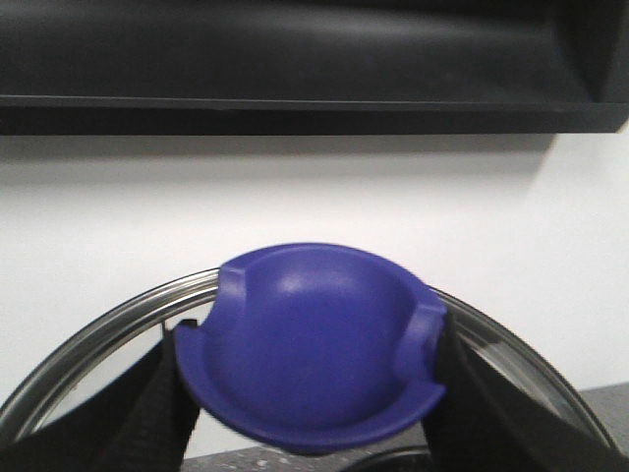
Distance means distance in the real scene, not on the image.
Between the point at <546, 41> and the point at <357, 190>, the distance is 185 millimetres.
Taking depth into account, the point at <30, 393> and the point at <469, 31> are 344 millimetres apart.
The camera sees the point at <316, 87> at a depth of 311 millimetres.
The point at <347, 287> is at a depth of 127 millimetres.
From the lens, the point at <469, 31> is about 356 millimetres away.
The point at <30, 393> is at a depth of 149 millimetres.
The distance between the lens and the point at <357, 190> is 410 millimetres.
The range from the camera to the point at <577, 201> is 466 millimetres.
